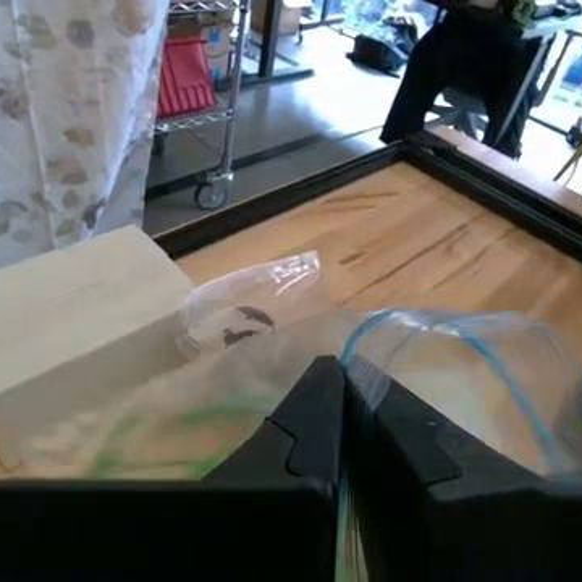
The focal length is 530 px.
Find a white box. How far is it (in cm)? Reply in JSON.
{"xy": [57, 328], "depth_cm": 33.5}
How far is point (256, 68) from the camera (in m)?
3.325
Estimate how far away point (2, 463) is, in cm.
33.6
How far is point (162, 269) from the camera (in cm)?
39.1
